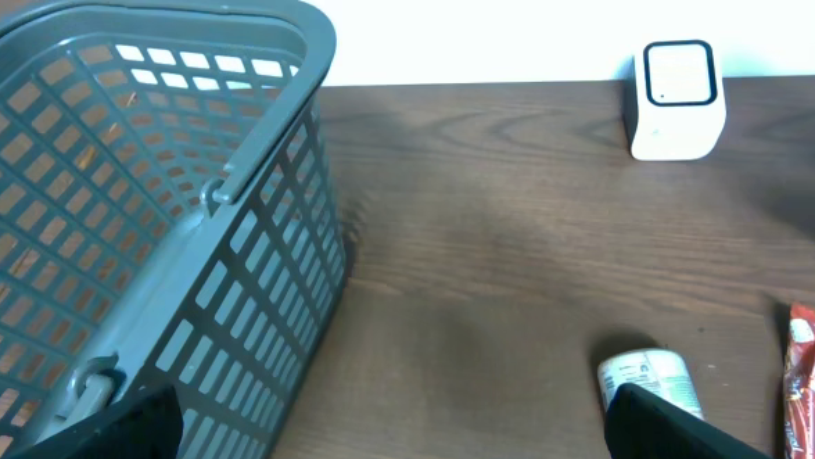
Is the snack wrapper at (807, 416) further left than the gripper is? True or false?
false
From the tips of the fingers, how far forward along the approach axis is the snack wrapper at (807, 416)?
0.193 meters
